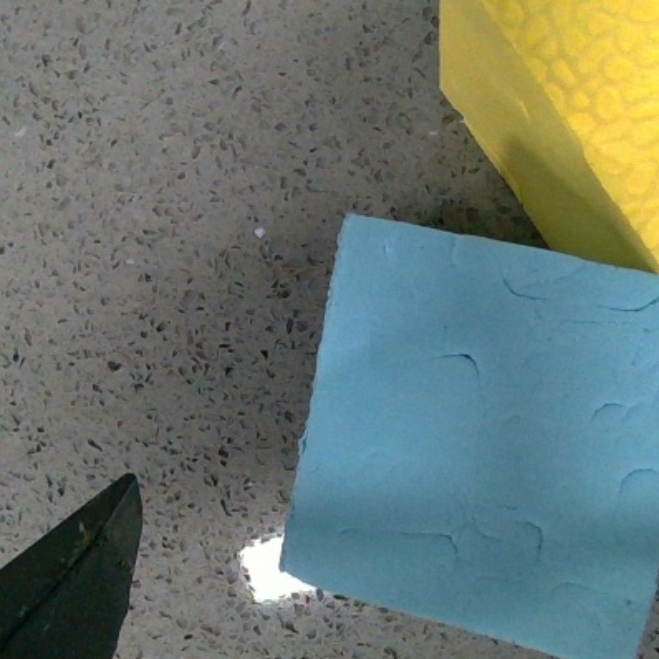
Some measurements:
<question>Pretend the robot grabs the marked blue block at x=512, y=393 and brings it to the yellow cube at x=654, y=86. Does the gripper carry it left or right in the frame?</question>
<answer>right</answer>
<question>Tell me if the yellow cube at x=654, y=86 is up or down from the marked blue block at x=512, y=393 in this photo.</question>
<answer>up</answer>
